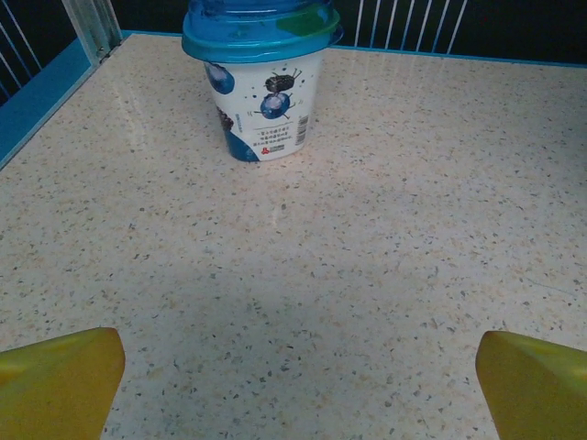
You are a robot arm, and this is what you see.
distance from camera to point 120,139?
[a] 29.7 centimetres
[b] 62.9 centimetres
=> a
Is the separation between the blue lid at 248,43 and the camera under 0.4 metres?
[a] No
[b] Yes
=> b
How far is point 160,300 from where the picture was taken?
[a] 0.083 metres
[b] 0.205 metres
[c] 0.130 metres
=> b
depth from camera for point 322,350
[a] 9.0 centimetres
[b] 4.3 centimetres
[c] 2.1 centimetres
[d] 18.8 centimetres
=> d
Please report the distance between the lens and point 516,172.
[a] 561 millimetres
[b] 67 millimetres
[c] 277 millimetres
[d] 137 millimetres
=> c
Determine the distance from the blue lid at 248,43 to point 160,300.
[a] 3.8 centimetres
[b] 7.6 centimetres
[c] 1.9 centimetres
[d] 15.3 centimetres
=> d
